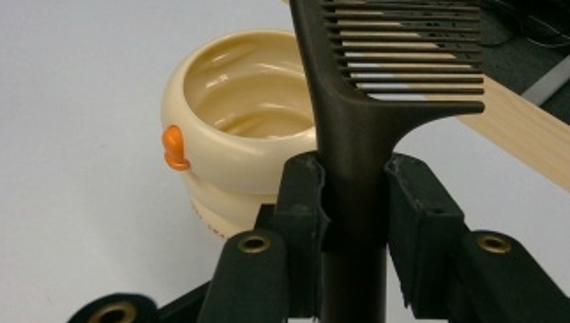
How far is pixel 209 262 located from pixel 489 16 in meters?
1.748

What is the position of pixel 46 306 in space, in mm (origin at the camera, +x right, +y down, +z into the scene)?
(-130, 80, 223)

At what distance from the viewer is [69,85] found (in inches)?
13.08

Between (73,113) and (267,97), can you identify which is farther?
(73,113)

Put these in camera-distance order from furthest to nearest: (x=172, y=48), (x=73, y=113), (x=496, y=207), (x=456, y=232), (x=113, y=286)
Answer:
(x=172, y=48), (x=73, y=113), (x=496, y=207), (x=113, y=286), (x=456, y=232)

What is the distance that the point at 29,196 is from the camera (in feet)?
0.875

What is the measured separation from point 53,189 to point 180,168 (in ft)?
0.451

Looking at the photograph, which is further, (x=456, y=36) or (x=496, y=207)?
(x=496, y=207)

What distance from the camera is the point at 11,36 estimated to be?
37.0 cm

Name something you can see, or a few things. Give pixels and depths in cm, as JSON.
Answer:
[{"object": "comb", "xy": [389, 30], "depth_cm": 9.3}, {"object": "cup", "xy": [239, 117], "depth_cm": 25.4}]

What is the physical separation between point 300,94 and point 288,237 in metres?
0.175

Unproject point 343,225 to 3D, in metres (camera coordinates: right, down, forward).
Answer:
(0.015, 0.016, 0.094)

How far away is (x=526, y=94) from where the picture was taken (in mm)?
1226

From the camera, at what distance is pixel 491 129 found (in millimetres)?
324

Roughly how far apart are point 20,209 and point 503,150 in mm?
341

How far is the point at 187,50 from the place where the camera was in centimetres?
36.1

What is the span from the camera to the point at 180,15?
0.395m

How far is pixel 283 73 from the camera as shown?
0.234 meters
